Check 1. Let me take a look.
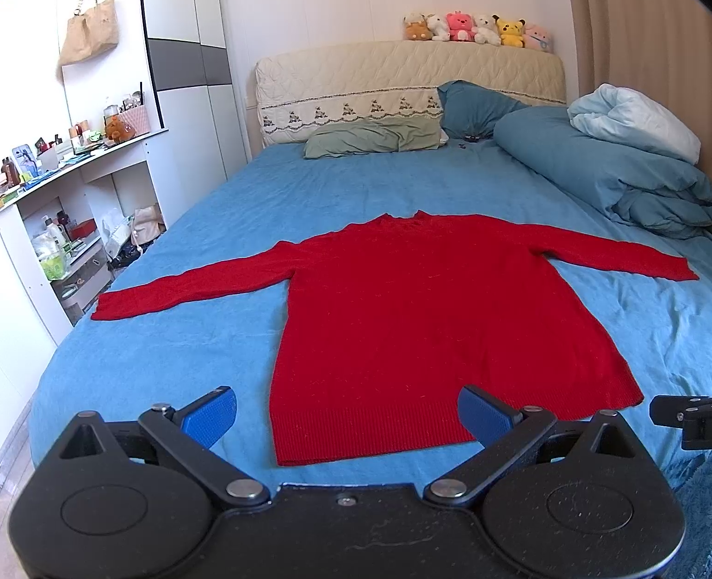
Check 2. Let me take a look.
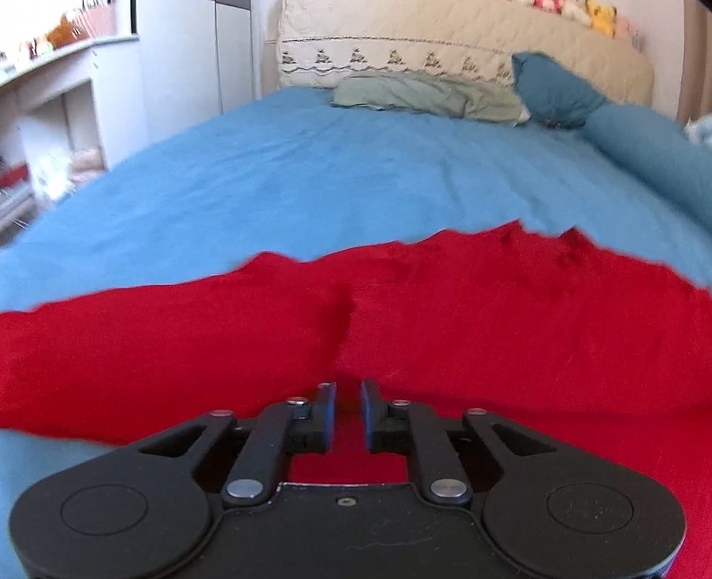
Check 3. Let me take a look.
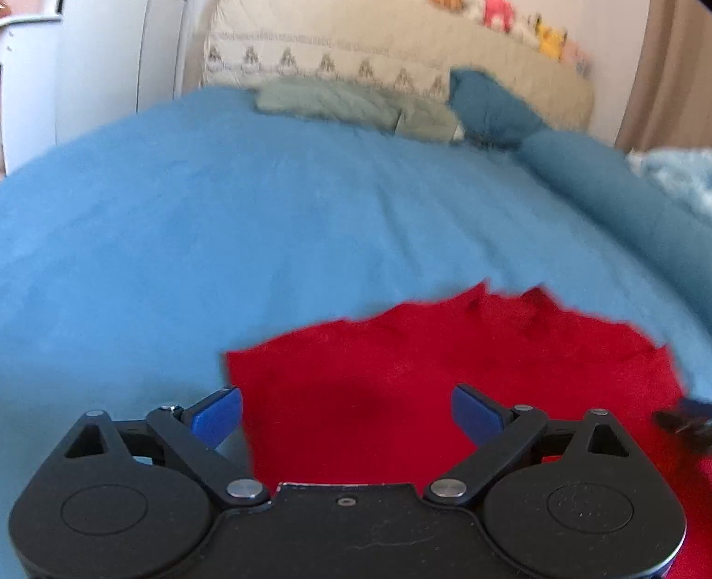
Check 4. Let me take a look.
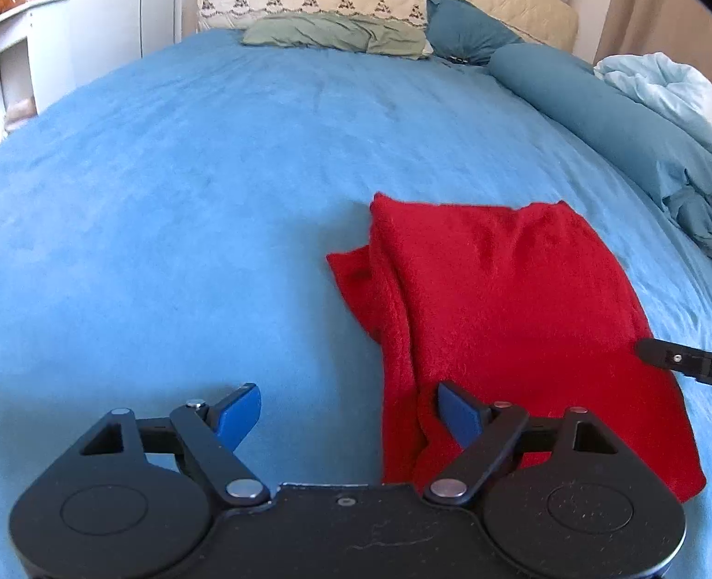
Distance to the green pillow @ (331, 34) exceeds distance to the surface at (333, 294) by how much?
72.2 cm
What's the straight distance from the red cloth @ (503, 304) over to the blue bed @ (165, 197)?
24.3 cm
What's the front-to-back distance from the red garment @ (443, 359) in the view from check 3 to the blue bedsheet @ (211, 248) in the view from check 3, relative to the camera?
5.0 cm
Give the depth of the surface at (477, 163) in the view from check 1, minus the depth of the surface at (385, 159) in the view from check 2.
63.0 cm
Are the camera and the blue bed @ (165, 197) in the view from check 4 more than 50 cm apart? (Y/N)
N
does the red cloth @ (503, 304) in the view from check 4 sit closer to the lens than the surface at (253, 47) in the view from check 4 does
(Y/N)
Y
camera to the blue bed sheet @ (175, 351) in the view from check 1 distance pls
42.8 cm
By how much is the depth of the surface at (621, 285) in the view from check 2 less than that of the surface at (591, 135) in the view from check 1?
50.4 cm
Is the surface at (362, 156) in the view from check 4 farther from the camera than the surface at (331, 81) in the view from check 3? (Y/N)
N
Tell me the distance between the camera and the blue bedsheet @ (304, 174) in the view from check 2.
42.5 cm
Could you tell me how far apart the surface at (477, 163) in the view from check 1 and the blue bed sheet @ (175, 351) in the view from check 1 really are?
110.7 cm
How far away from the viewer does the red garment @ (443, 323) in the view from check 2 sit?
20.8 cm
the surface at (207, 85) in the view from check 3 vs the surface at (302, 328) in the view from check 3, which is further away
The surface at (207, 85) in the view from check 3
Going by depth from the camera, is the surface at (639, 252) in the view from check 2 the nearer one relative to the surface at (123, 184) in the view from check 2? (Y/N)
Y
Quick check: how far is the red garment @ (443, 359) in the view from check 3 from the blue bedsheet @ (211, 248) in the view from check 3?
18.9 cm
